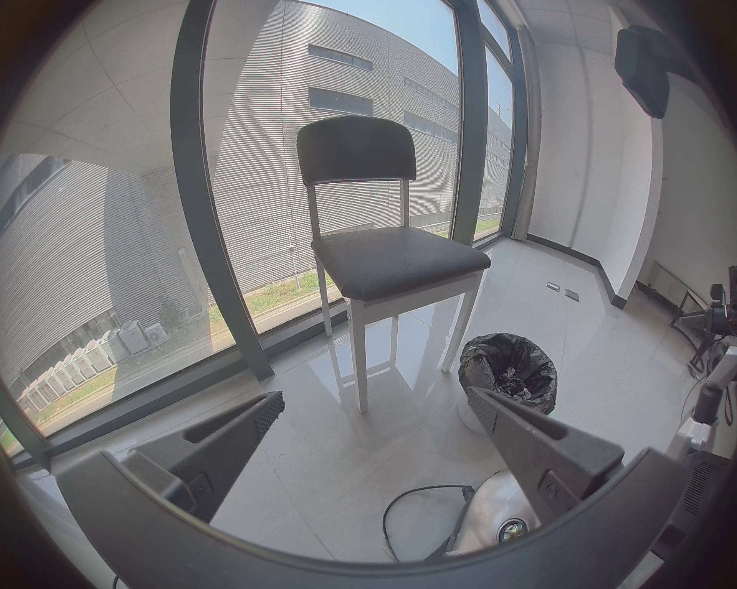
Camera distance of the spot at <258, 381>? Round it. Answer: 63 cm
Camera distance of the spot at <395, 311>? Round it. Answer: 40 cm
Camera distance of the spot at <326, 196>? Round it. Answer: 66 cm
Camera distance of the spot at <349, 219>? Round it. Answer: 75 cm
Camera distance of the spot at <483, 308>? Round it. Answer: 100 cm
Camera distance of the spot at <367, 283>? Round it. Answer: 33 cm
